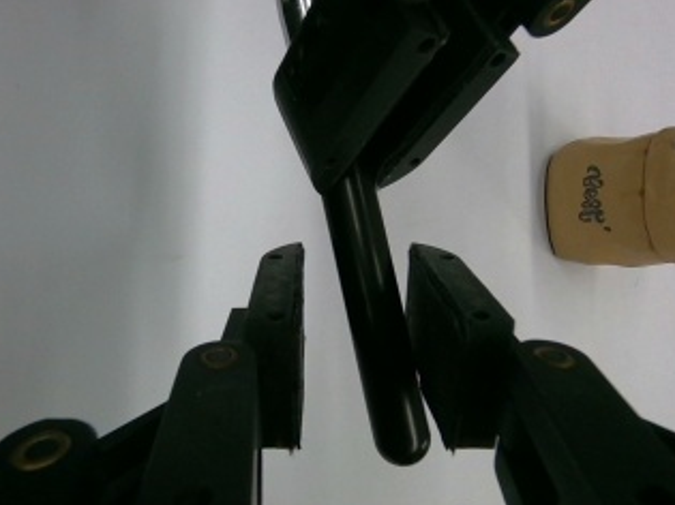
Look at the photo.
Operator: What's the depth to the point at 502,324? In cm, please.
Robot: around 7.2 centimetres
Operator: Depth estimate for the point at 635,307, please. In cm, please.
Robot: around 35.3 centimetres
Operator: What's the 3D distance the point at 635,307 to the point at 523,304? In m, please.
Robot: around 0.127 metres
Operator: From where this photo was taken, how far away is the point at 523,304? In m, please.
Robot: around 0.286 metres
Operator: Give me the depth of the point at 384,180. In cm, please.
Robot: around 10.6 centimetres
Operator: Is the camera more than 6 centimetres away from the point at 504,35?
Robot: yes
